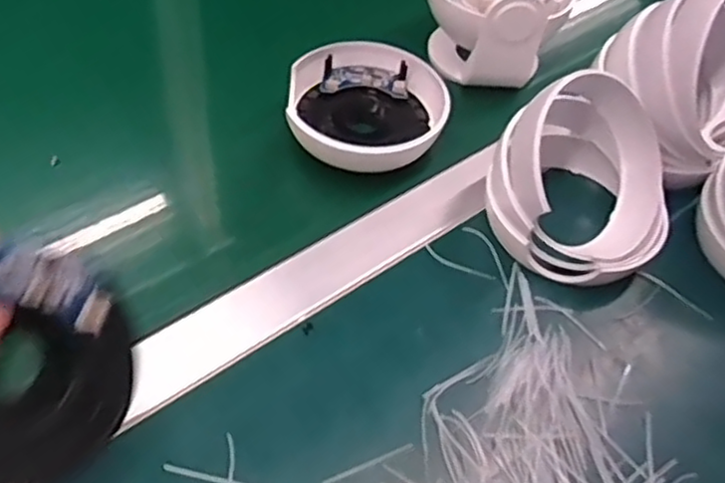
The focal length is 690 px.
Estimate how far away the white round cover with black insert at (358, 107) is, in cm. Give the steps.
Edges: (285, 108), (451, 107)
Real span ≈ 12.1 cm
Span in pixels = √((451 - 285)² + (108 - 107)²) = 166 px
Distance from the camera = focal length · real span / span in pixels = 690 · 12.1 / 166 = 50.3 cm
